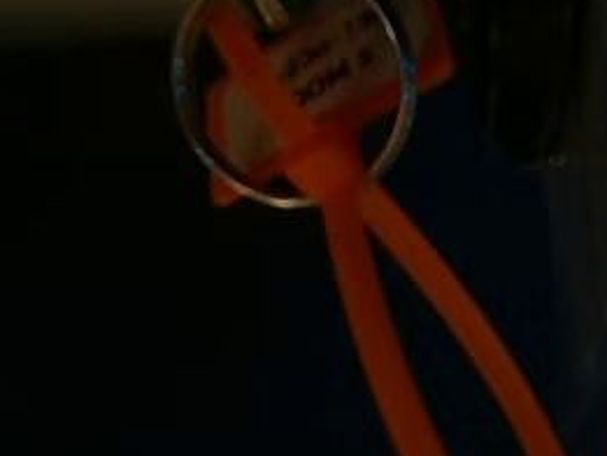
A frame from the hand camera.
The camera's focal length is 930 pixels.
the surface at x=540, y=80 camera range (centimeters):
8.4
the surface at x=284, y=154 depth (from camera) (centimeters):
8.8
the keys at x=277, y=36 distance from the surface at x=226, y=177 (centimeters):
1.6
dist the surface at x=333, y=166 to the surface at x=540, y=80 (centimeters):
2.1
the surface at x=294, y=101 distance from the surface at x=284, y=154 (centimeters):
0.5
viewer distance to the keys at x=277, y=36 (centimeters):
8.7
